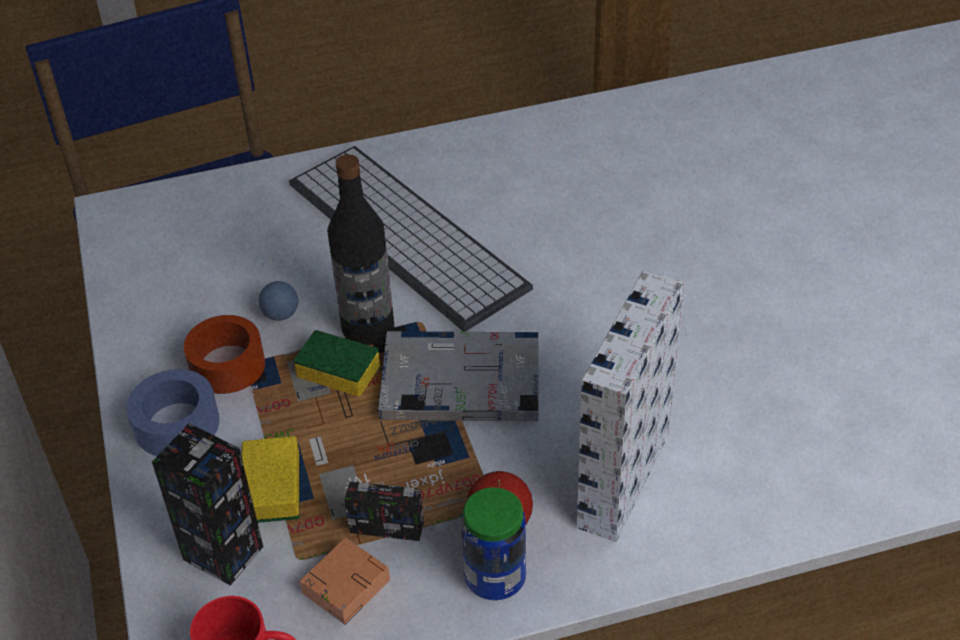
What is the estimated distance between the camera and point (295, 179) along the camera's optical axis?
2204mm

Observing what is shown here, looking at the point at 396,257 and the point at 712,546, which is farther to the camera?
the point at 396,257

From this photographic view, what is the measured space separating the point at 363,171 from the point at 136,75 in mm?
812

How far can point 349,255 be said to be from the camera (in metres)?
1.842

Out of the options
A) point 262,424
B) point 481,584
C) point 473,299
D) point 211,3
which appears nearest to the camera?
point 481,584

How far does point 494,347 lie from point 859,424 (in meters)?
0.498

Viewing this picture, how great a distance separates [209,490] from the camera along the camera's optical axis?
5.145ft

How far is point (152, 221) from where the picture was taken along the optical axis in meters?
2.165

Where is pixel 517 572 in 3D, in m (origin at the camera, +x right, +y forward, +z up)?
(0.044, 1.639, -0.297)

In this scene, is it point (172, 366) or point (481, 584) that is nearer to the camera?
point (481, 584)

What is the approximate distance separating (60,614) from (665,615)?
1.137 m

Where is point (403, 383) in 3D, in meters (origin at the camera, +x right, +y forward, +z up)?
(-0.103, 1.886, -0.086)

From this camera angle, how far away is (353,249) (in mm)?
1833

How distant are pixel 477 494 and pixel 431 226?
24.08 inches

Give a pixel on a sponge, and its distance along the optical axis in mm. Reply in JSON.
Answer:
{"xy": [337, 362], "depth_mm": 1895}

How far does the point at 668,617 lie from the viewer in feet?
8.946

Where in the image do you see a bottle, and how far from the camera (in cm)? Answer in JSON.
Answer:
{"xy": [359, 260], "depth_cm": 184.8}

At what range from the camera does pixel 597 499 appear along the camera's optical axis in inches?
65.98

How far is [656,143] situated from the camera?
226.1 centimetres
